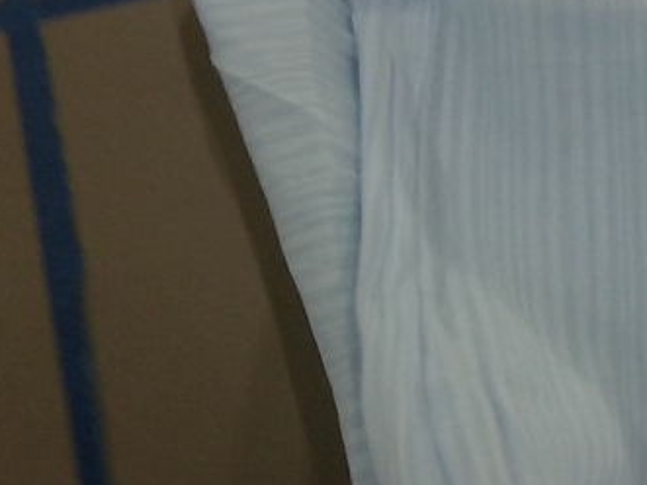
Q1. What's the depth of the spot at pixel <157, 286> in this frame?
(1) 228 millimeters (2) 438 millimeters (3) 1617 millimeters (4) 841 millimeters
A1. 1

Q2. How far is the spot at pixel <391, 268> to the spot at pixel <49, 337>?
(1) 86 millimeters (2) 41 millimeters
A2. 1

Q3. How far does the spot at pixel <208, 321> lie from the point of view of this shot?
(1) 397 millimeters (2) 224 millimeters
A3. 2

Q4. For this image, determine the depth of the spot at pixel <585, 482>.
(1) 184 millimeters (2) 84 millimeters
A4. 1

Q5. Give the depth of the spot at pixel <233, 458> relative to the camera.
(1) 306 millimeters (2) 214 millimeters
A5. 2

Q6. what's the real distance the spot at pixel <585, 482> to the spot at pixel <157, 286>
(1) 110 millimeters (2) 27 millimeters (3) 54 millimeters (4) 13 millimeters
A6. 1

